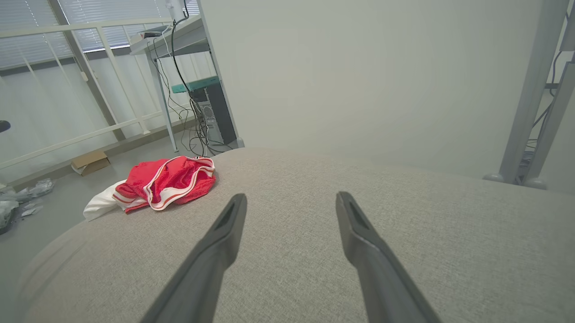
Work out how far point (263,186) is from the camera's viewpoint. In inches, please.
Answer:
13.3
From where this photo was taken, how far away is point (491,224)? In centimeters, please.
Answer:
20.1
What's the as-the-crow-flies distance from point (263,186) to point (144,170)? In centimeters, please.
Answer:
23.3
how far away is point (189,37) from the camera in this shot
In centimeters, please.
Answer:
94.0
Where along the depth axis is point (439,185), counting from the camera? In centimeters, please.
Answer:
28.1
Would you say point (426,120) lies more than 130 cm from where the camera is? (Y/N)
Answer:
N.
